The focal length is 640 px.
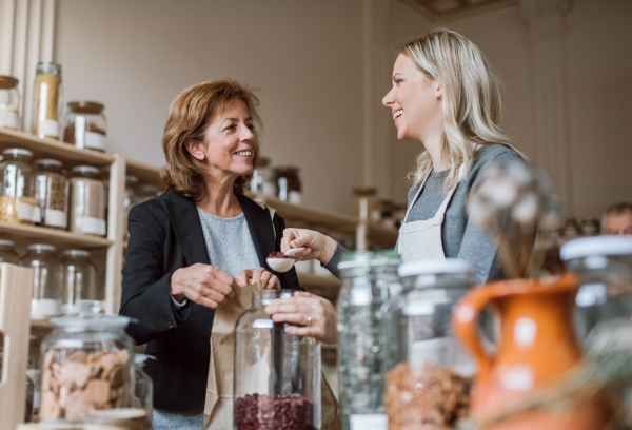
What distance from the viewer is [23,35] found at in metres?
2.74

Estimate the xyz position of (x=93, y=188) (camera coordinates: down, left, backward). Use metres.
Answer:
(-0.11, 0.90, -2.58)

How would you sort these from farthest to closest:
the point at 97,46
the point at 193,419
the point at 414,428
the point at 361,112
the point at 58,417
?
the point at 361,112
the point at 97,46
the point at 193,419
the point at 58,417
the point at 414,428

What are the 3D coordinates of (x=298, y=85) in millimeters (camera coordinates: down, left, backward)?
(-856, 115, -4246)

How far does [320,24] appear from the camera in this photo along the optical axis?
4.48 m

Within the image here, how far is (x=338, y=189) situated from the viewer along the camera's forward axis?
446cm

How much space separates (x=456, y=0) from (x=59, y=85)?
384 cm

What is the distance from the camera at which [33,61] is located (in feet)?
9.09

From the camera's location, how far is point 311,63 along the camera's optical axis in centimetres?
438

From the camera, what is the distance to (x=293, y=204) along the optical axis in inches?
138

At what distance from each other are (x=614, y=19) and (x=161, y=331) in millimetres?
4618

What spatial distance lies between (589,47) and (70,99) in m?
3.80

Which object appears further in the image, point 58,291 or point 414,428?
point 58,291

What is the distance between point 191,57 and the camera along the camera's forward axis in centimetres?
354

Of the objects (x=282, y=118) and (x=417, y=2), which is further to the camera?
(x=417, y=2)

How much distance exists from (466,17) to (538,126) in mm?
1263

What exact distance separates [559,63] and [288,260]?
4.24 m

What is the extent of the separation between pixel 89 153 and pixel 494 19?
3938 millimetres

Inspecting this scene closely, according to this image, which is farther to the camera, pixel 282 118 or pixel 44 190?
pixel 282 118

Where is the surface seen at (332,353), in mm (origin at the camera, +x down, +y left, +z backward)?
(839, -99, -3877)

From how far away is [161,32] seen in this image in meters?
3.40

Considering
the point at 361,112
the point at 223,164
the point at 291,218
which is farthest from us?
the point at 361,112

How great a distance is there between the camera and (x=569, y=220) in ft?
14.3
